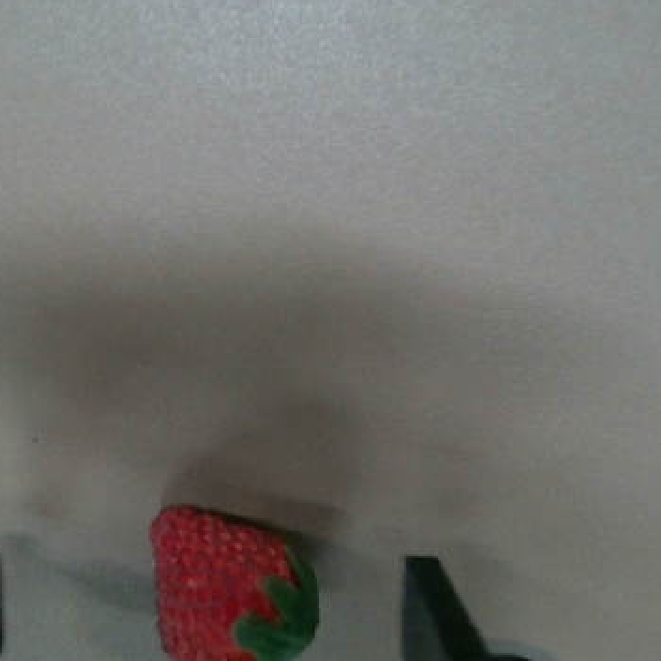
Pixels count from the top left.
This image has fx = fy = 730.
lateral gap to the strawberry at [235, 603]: Right: 0.008 m.
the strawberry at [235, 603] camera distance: 0.134 m.
